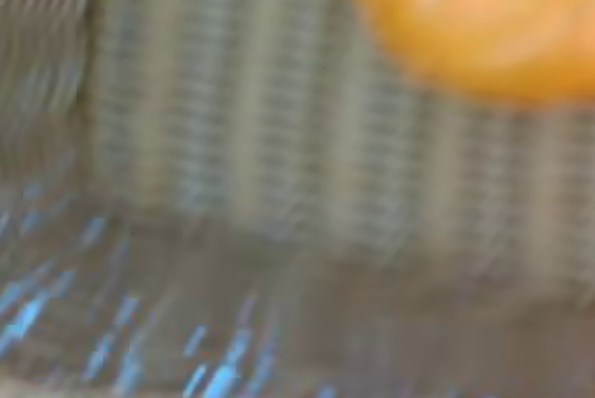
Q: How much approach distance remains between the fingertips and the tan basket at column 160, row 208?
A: 0.124 meters.
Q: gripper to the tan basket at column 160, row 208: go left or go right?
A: Left.
